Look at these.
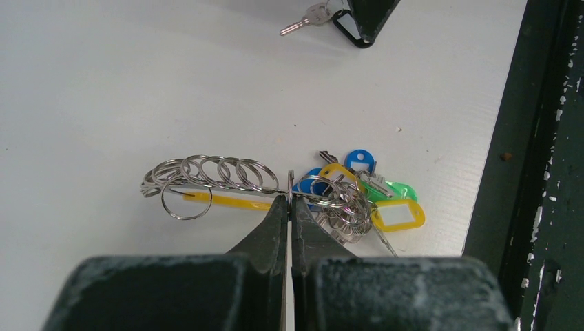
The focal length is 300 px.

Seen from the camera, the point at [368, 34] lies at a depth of 23.9 cm.
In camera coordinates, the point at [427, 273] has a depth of 3.3 cm.
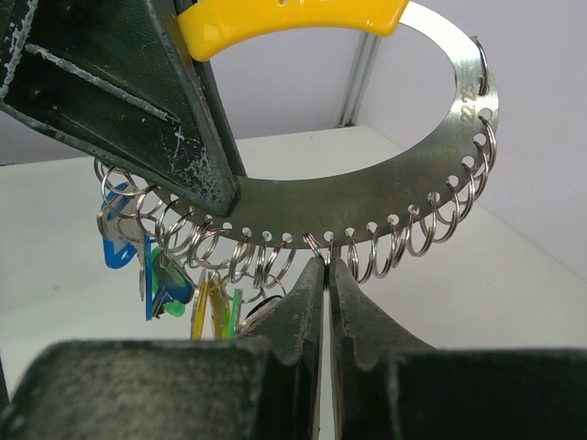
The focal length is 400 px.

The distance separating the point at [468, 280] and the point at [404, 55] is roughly 46.6 cm.
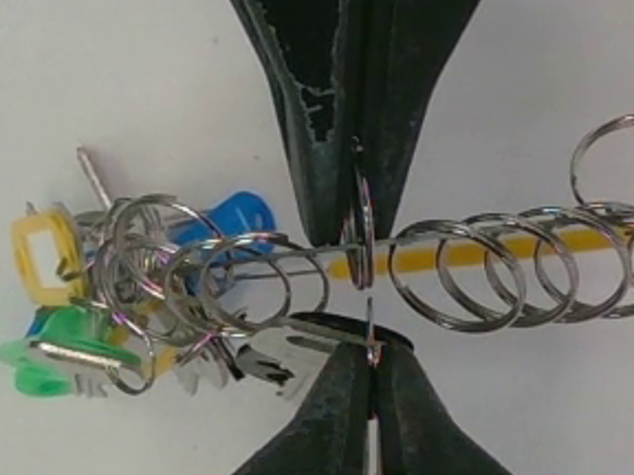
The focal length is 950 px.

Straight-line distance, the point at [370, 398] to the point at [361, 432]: 1.4 cm.
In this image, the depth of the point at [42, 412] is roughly 27.0 cm.
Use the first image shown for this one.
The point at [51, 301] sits 23.4 cm from the camera.
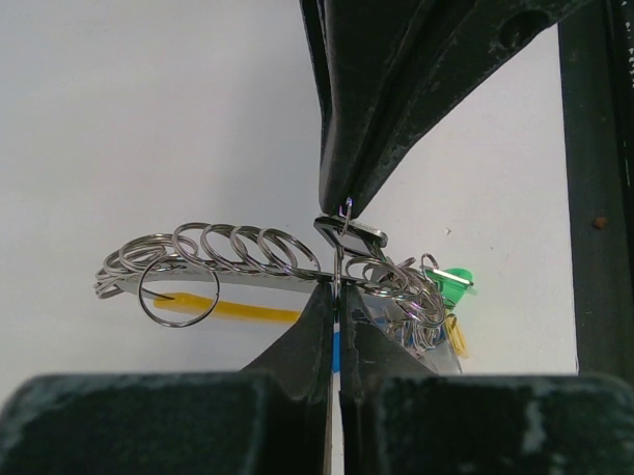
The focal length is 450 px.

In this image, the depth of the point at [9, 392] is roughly 32.8 cm.
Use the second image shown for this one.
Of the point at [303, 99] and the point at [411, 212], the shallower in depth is the point at [411, 212].
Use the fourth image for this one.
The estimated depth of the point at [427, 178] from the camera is 29.0 cm.
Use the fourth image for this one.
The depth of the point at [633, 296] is 24.0 cm.
